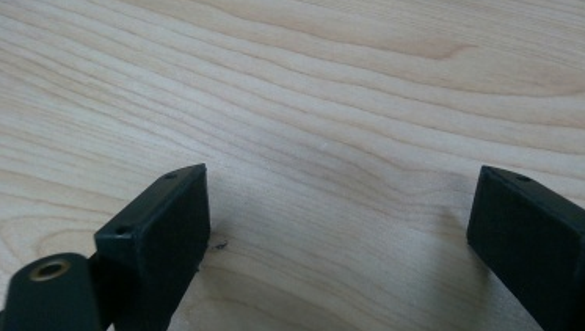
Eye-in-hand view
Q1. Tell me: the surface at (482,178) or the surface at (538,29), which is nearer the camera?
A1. the surface at (482,178)

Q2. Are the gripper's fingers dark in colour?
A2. Yes, they are dark.

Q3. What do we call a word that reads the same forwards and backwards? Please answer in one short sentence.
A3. It is called a palindrome.

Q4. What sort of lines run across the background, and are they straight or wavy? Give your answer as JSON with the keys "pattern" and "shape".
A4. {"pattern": "wood grain", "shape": "wavy"}

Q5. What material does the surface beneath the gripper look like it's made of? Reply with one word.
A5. Wood

